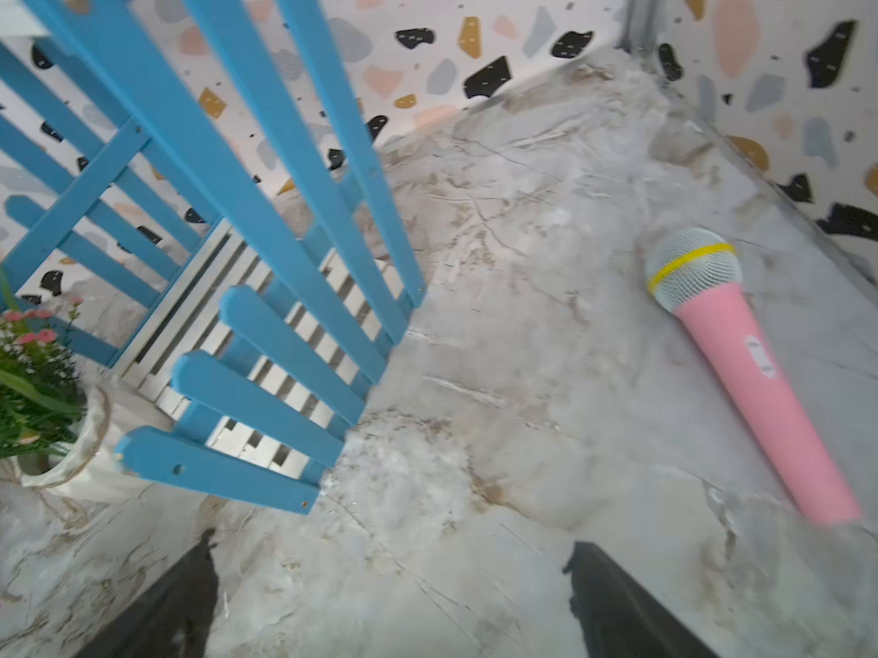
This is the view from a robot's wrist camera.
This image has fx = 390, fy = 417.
What is the projected distance from the fingertips to the pink toy microphone at (695, 271) along the approach direction in millimeters?
181
What horizontal-and-vertical displacement aligns the gripper with the pink toy microphone at (695, 271) in millimeters? Count right and down as positive.
190, -14
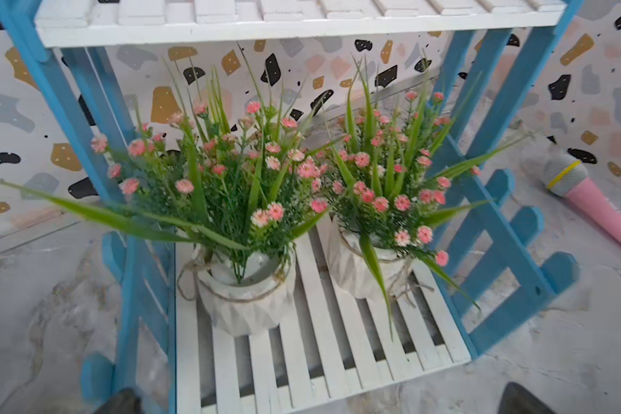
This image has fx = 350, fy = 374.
What is the projected distance from the fingertips to the pot at (248, 306) along the approach direction in millimeters?
157
What horizontal-and-vertical displacement aligns the gripper with the rack at (51, 14) in millimeters? Positive means right and down.
-113, -89
